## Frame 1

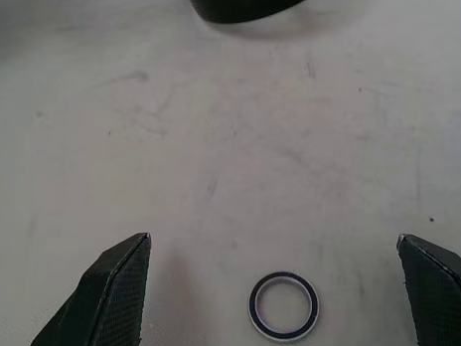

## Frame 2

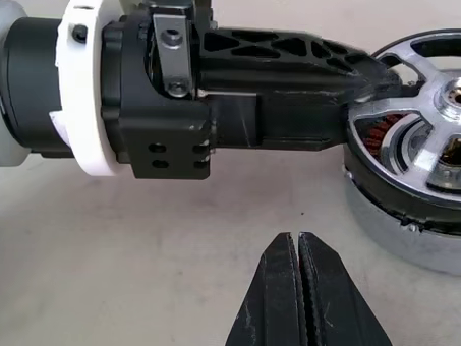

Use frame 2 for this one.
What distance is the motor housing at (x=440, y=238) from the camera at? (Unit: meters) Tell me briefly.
The camera is 0.129 metres from the motor housing at (x=440, y=238).
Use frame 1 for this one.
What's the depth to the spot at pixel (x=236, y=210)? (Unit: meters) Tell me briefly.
Around 0.127 metres.
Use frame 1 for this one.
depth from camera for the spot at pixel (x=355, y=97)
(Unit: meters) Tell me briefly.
0.148 metres or so.
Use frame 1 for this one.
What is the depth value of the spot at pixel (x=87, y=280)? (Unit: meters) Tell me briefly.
It's about 0.076 metres away.
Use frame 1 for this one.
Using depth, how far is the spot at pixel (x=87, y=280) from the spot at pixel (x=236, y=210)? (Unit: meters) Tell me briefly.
Best guess: 0.061 metres.
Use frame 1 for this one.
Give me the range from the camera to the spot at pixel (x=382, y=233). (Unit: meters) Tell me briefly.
It's roughly 0.115 metres from the lens.
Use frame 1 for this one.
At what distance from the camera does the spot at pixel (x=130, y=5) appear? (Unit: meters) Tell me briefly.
Roughly 0.210 metres from the viewpoint.
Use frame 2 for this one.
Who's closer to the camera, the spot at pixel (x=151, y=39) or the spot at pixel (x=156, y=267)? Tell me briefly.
That's the spot at pixel (x=151, y=39).
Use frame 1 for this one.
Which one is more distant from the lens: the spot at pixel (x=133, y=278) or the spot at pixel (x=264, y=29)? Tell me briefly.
Looks like the spot at pixel (x=264, y=29).
